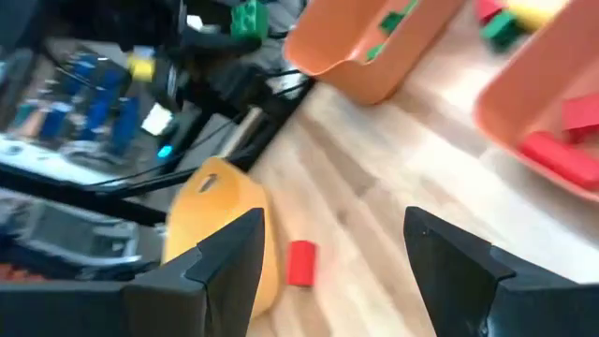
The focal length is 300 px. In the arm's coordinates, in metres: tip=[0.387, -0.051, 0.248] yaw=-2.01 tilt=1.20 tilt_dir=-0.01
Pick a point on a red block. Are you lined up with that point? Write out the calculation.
Red block: pixel (561, 159)
Going straight down, the gripper lands at: (537, 319)
Gap right in the image ≈ 0.070 m
Gap up in the image ≈ 0.107 m
Image right, in the arm's axes = (cos(yaw), sin(yaw)) = (cos(-2.01), sin(-2.01)) = (-0.425, -0.905)
Image up, in the arm's axes = (-sin(yaw), cos(yaw)) = (0.905, -0.425)
Move = gap right × image right + gap up × image up = 0.070 × (-0.425, -0.905) + 0.107 × (0.905, -0.425) = (0.067, -0.109) m
New position = tip + move = (0.387, -0.051) + (0.067, -0.109) = (0.454, -0.160) m
Distance to move = √(0.067² + (-0.109)²) = 0.128 m
Lined up (within 0.02 m)? 0.128 ≥ 0.02, so no
